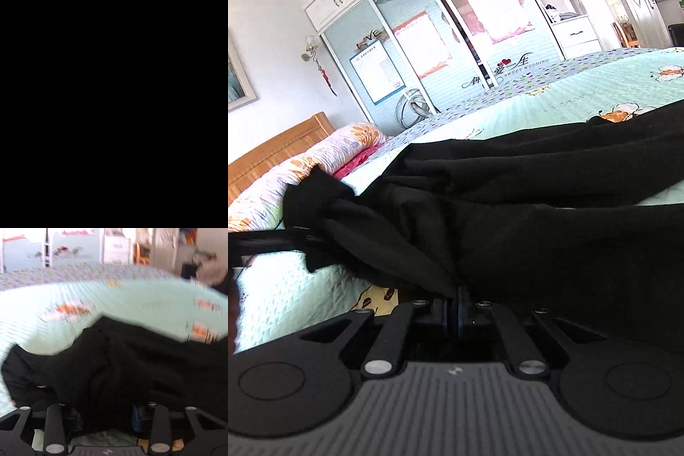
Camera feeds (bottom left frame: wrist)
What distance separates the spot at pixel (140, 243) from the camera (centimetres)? about 308.0 centimetres
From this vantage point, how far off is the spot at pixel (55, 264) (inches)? about 83.2 inches
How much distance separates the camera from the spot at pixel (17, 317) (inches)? about 17.9 inches
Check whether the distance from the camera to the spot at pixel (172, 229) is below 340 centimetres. yes
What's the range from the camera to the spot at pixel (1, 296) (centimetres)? about 63.3 centimetres
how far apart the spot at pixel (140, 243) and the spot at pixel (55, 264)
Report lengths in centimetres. about 183.7 centimetres
